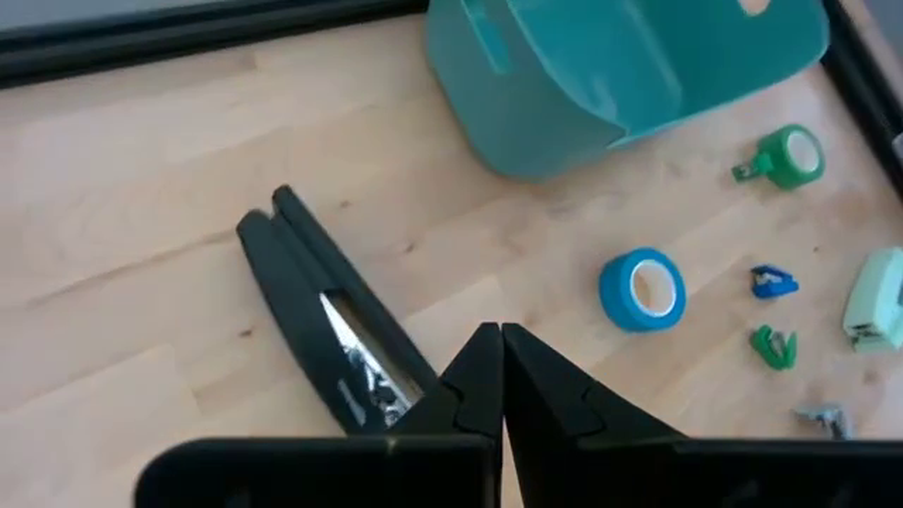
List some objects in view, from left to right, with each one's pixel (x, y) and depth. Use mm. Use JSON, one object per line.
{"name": "black stapler", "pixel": [366, 369], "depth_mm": 247}
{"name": "teal plastic bin", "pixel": [539, 89], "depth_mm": 245}
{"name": "blue tape roll", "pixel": [641, 289], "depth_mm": 351}
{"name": "green clip", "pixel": [762, 164], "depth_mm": 433}
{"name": "blue clip", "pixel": [769, 281], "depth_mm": 400}
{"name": "green clip", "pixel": [779, 352], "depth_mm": 383}
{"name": "green tape roll", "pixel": [792, 157], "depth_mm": 441}

